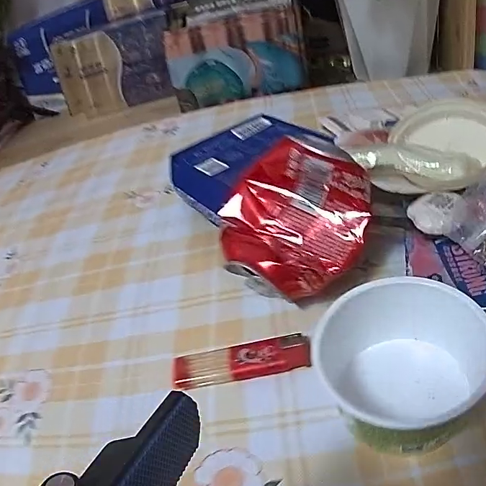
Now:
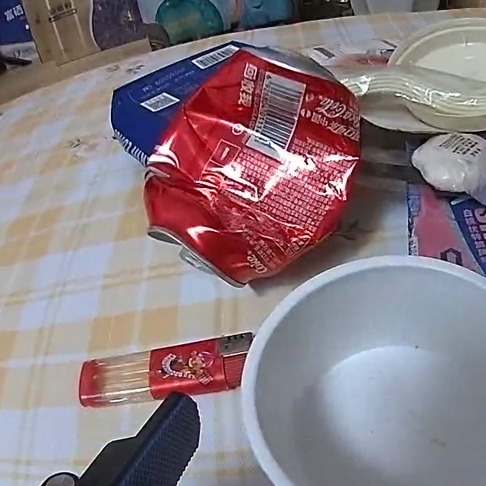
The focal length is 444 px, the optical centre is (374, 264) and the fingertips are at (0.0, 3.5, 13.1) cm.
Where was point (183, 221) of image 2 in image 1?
[254, 258]
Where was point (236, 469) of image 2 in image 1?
[294, 422]
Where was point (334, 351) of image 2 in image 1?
[359, 337]
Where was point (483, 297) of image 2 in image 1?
[461, 306]
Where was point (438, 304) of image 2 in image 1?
[430, 310]
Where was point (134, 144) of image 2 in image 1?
[197, 200]
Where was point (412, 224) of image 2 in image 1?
[408, 257]
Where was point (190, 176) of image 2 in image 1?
[253, 226]
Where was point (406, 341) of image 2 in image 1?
[408, 336]
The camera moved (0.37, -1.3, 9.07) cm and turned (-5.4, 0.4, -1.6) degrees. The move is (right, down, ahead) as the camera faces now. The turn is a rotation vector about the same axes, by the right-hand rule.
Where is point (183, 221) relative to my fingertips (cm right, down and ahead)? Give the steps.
Same point in image 1: (254, 258)
Lens distortion: too large to triangulate
Depth ≈ 16.5 cm
Right of the camera ≈ -7.6 cm
Down from the camera ≈ -1.7 cm
Offset = (right, down, depth) - fingertips = (-7.6, -1.7, 16.5) - (0.0, 3.5, 13.1) = (-7.6, -5.2, 3.4) cm
Between the fingers? no
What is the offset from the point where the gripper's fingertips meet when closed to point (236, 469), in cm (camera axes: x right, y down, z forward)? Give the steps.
Same point in image 1: (294, 422)
Lens distortion: too large to triangulate
Depth ≈ 14.7 cm
Right of the camera ≈ -5.1 cm
Down from the camera ≈ 7.6 cm
Offset = (right, down, depth) - fingertips = (-5.1, 7.6, 14.7) - (0.0, 3.5, 13.1) = (-5.1, 4.1, 1.6) cm
Between the fingers? no
